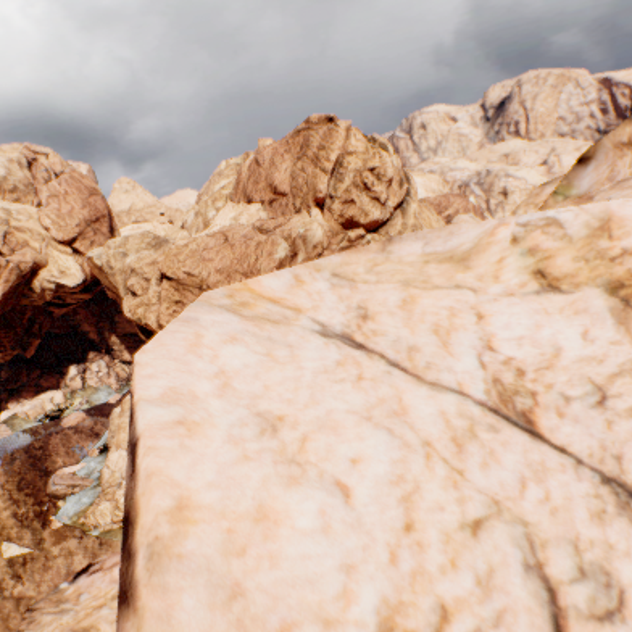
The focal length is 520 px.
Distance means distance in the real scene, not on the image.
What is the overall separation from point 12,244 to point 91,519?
142 feet

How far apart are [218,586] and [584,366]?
6.20 m

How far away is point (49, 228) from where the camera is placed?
248 feet

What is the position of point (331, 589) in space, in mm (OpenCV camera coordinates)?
(139, 2507, 4512)

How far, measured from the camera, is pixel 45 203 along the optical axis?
77.8 metres

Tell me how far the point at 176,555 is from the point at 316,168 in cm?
6543

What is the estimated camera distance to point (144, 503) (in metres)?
4.54

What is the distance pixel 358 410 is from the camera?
615 cm

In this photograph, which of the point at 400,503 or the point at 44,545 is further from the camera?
the point at 44,545

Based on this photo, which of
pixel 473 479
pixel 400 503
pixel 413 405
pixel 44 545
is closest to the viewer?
pixel 400 503

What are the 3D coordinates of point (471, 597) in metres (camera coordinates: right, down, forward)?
(1.53, 2.80, 5.02)

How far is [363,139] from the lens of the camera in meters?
67.5

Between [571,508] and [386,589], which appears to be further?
[571,508]

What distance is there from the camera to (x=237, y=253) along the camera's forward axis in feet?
197

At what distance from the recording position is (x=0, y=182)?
76275 millimetres

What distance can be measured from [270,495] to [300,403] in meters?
1.34

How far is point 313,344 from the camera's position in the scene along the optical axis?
695 cm

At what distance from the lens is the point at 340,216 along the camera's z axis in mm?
68389

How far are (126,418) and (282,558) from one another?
57.6m

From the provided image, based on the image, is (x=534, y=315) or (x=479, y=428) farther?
(x=534, y=315)

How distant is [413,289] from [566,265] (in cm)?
242

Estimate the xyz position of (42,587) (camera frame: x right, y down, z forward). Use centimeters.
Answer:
(-2405, 2390, 4066)

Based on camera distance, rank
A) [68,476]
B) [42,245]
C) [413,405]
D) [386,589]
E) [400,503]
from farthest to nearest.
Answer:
[42,245]
[68,476]
[413,405]
[400,503]
[386,589]
